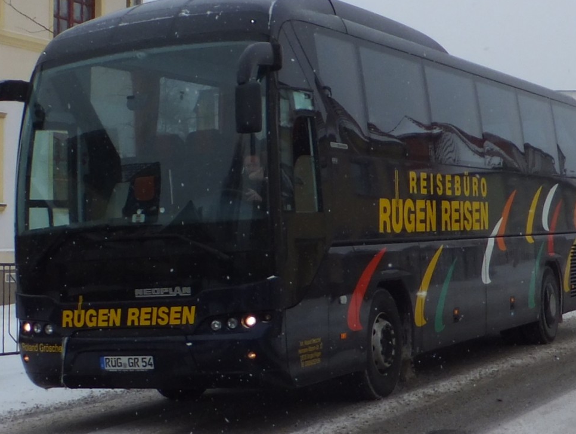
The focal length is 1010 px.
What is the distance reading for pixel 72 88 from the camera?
27.4 ft

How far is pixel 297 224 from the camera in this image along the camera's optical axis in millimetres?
7826

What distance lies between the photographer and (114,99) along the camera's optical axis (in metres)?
8.13

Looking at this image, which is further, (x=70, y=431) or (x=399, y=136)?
(x=399, y=136)

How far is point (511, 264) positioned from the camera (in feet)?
41.0

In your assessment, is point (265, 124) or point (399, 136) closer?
point (265, 124)

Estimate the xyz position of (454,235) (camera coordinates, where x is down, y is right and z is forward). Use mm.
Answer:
(199, 1793, 10924)

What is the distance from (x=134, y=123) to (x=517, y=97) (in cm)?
700

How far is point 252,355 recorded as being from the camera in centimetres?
747

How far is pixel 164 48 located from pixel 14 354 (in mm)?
5515

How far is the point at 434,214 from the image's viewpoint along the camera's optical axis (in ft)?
34.4

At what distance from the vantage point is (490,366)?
1153 cm

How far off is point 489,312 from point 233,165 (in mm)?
5200

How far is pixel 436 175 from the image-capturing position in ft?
34.7

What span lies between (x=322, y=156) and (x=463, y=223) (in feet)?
11.2

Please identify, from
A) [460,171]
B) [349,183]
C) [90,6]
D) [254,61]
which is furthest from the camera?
[90,6]

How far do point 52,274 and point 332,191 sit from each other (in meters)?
2.37

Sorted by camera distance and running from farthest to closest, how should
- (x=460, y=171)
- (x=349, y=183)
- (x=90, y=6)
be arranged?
(x=90, y=6), (x=460, y=171), (x=349, y=183)

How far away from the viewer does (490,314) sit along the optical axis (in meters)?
11.8

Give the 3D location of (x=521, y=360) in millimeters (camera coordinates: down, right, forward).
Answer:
(1702, 2765, 12007)

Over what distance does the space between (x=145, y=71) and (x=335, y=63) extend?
170cm

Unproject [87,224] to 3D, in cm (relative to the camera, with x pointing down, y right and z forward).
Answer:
(6, -158, 803)
